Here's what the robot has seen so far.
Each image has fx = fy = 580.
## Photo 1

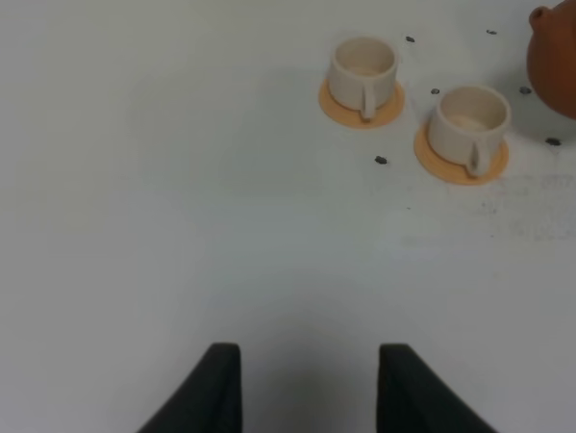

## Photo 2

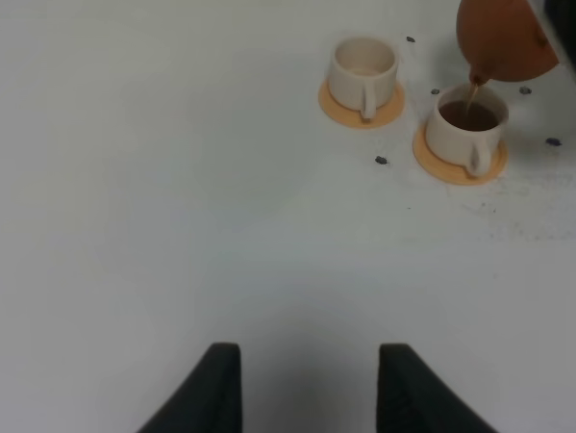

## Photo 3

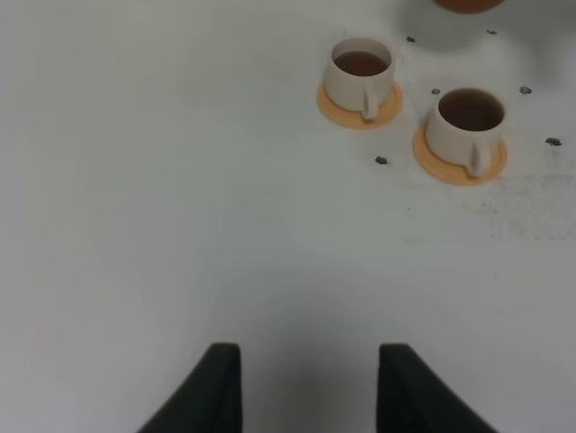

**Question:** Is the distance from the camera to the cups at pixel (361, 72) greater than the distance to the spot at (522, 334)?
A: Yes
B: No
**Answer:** A: Yes

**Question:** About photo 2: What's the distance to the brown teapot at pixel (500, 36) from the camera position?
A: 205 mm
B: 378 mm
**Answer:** B: 378 mm

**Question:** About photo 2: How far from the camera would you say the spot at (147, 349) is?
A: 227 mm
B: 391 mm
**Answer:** B: 391 mm

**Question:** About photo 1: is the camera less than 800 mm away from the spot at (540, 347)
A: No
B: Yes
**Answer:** B: Yes

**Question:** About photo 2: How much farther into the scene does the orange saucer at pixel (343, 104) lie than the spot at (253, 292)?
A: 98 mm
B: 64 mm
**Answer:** A: 98 mm

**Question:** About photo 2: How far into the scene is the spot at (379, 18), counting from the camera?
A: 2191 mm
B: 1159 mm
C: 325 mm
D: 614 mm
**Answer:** D: 614 mm

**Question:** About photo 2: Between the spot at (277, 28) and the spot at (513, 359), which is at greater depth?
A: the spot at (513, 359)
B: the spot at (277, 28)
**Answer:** B: the spot at (277, 28)

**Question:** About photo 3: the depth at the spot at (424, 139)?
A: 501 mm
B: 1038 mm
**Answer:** A: 501 mm

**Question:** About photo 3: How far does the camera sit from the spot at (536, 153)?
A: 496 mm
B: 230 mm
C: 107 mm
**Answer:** A: 496 mm

